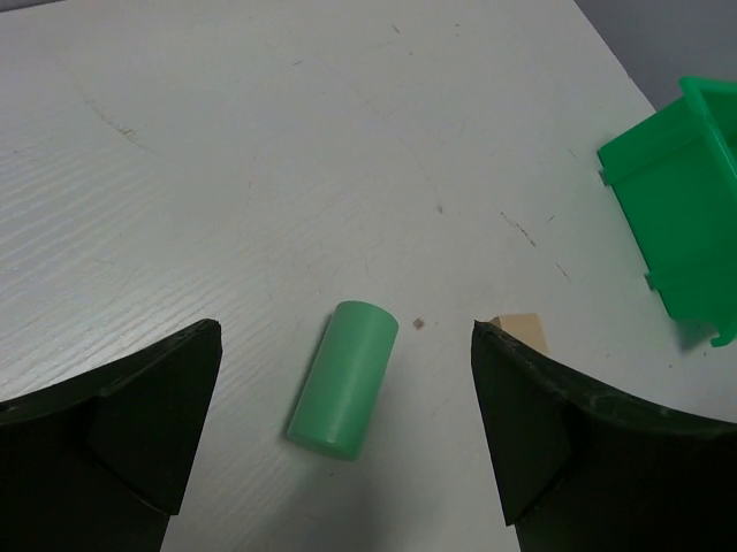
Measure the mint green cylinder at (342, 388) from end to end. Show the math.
Physical span ≈ 6.4 cm
Edges: (318, 452), (374, 305)
Span in pixels = √((374 - 318)² + (452 - 305)²) = 157 px
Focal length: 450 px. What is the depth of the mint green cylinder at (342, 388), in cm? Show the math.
Depth = focal length × physical span / span in pixels = 450 × 6.4 / 157 = 18.3 cm
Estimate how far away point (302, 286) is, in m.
0.207
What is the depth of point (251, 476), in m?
0.173
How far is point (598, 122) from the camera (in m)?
0.382
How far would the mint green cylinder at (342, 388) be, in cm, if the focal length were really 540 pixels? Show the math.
Depth = focal length × physical span / span in pixels = 540 × 6.4 / 157 = 22.0 cm
